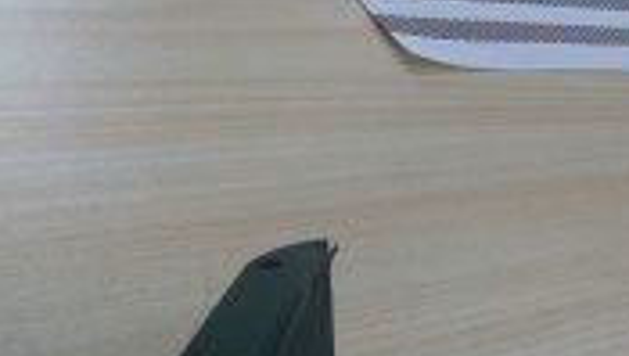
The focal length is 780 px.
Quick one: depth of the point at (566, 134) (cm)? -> 21.5 cm.
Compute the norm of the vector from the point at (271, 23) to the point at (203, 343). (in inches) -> 5.9 in or so.
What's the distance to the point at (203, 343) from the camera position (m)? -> It's roughly 0.078 m from the lens.
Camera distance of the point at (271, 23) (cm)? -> I'd estimate 21.7 cm.
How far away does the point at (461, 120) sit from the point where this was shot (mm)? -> That's 207 mm.
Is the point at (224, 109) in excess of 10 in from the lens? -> no
